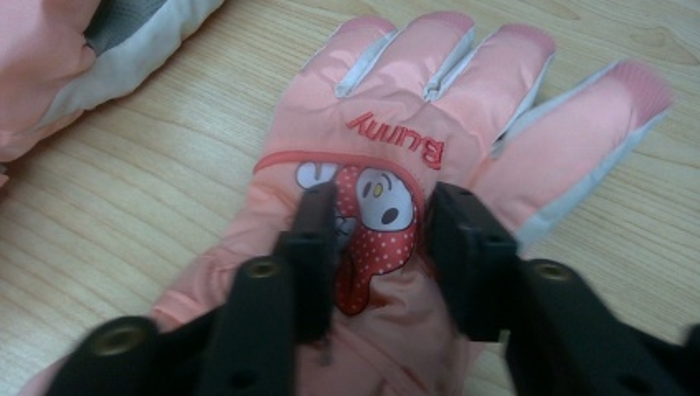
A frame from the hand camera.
farther item, the pink glove at column 413, row 155 vs the point at column 529, row 65 - the point at column 529, row 65
lens-to-point at column 616, row 306 distance - 13.3 centimeters
depth reading for the point at column 619, row 37 - 19.2 centimeters
lens-to-point at column 185, row 142 distance - 13.7 centimeters
the point at column 403, row 164 distance to camera - 9.8 centimeters
dist the pink glove at column 413, row 155 to the point at column 370, row 342 - 5.0 centimeters
3D distance between the point at column 451, row 213 and the point at column 403, row 164 - 2.1 centimeters
